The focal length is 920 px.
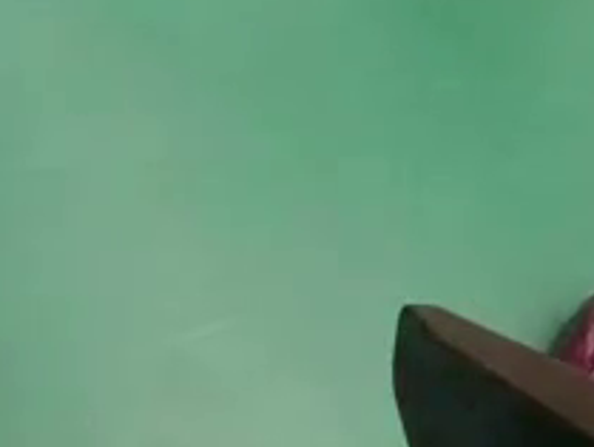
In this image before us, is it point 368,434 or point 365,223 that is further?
point 365,223

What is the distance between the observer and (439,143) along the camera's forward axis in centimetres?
31.9

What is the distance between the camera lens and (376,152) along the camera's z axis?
1.031ft

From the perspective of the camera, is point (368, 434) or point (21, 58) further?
point (21, 58)

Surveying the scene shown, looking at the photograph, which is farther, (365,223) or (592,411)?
(365,223)

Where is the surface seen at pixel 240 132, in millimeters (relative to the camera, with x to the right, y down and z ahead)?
(-20, -31, 310)

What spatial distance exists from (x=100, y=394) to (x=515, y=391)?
0.19m

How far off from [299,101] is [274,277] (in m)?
0.07

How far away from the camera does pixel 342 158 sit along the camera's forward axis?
311mm

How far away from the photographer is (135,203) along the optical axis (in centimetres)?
29.2

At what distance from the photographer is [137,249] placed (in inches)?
11.20

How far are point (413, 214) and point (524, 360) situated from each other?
20.8cm

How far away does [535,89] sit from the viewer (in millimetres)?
335

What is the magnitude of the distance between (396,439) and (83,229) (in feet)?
0.36

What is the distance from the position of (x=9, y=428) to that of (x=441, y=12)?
0.690 feet

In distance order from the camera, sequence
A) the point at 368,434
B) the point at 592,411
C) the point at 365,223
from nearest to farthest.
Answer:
the point at 592,411 → the point at 368,434 → the point at 365,223

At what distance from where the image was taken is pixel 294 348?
278 millimetres

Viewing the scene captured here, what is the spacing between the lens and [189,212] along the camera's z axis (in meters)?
0.29

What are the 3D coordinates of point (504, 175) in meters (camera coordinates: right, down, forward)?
(0.064, -0.016, 0.317)

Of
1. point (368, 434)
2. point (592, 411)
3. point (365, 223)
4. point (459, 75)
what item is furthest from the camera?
point (459, 75)

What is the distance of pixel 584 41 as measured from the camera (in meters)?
0.35

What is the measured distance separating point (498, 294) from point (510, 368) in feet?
0.67

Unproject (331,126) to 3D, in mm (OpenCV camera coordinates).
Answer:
(10, -33, 317)
